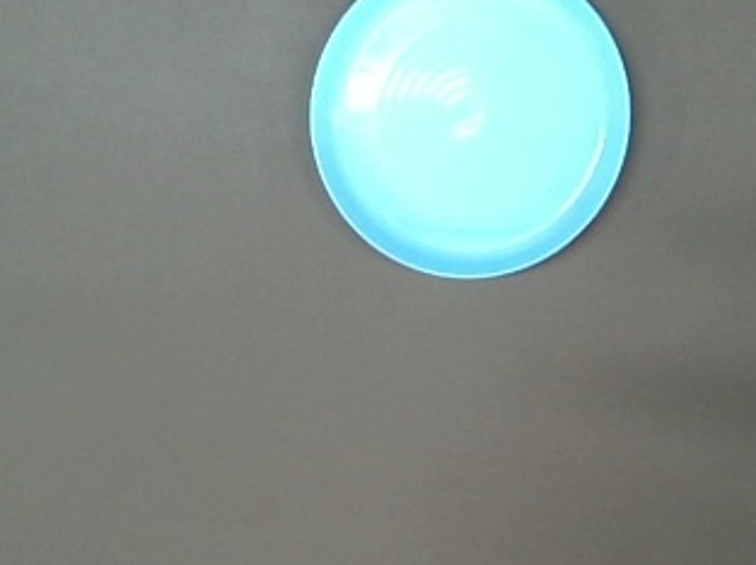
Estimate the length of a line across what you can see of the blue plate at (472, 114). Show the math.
Real size: about 18.6 cm
Edges: (310, 115), (631, 115)
Apparent size = 631 - 310 = 321 px
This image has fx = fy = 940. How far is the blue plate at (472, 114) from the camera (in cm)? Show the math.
Depth = focal length * real size / apparent size = 940 * 18.6 / 321 = 54.5 cm
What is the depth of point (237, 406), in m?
0.609
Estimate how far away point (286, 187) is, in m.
0.579
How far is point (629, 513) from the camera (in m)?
0.587
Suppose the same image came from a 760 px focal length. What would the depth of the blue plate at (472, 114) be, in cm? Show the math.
Depth = focal length * real size / apparent size = 760 * 18.6 / 321 = 44.0 cm
